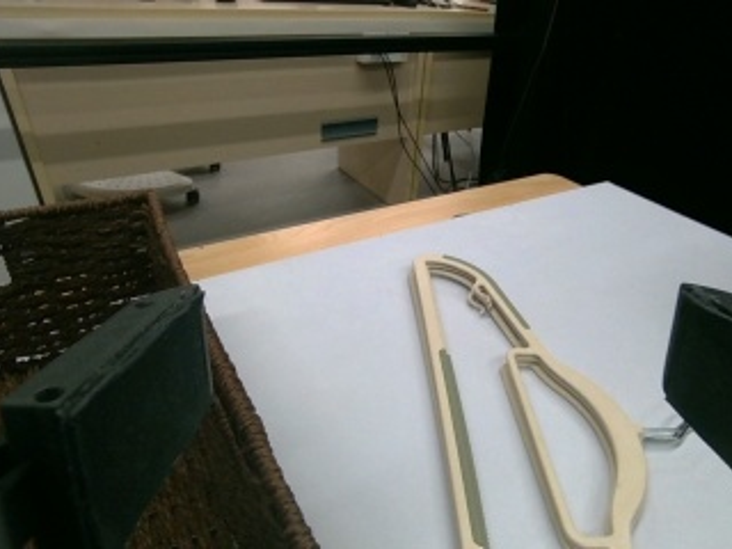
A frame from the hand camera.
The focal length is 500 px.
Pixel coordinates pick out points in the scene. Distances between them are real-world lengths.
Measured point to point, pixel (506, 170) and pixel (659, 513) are 5 feet apart.
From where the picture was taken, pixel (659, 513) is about 1 foot away.
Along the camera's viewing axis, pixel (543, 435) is 1 foot out.
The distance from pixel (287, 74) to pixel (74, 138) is 2 feet.
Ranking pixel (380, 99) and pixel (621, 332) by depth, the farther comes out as pixel (380, 99).
